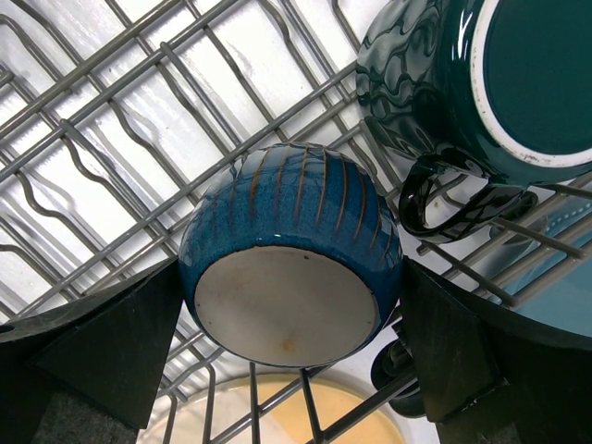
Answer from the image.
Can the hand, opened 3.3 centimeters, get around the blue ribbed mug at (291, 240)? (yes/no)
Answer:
No
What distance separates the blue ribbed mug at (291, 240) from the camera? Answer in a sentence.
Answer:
The image puts the blue ribbed mug at (291, 240) at a depth of 10.6 centimeters.
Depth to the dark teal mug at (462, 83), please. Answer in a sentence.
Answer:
The dark teal mug at (462, 83) is at a depth of 10.2 centimeters.
